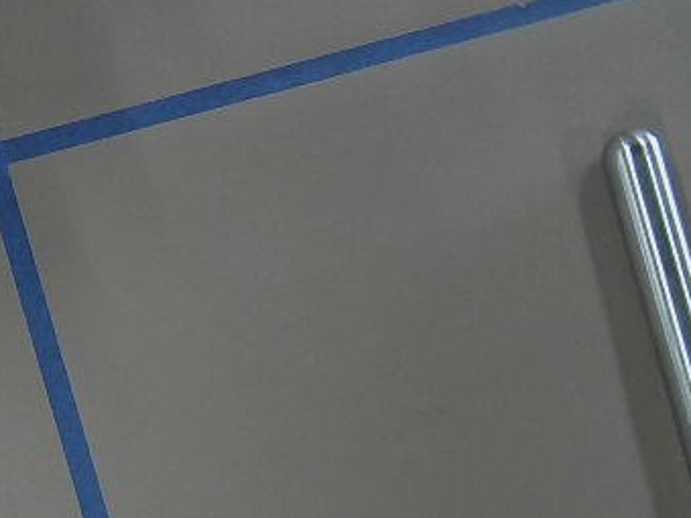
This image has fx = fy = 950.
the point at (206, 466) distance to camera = 38.5 centimetres
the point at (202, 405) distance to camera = 38.6 centimetres
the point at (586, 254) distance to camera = 42.1 centimetres
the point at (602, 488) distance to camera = 41.6 centimetres
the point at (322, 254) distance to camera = 40.0 centimetres
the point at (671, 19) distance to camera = 43.6 centimetres
